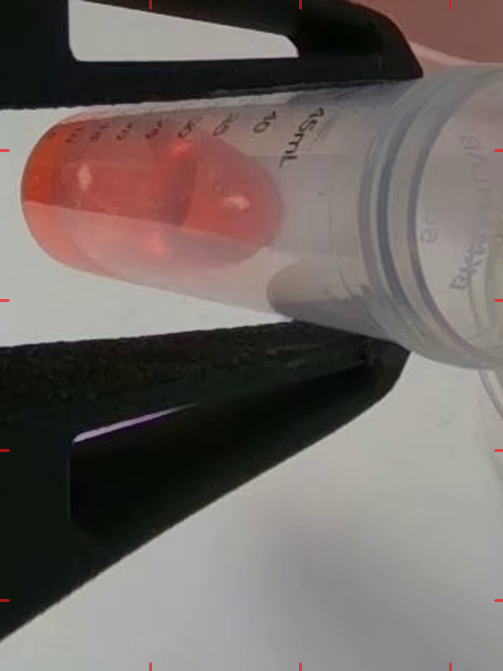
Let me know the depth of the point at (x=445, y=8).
0.314 meters from the camera.
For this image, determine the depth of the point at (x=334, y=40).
That's 0.115 meters.
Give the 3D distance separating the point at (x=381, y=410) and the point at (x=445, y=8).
About 0.129 meters.
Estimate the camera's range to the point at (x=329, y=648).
0.290 meters, roughly.
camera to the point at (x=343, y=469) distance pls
It's roughly 0.299 meters from the lens.
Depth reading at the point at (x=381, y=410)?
That's 0.300 meters.
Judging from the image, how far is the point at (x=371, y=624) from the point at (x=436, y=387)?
Around 0.065 meters, point to point.
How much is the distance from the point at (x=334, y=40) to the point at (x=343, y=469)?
Best guess: 0.198 meters.
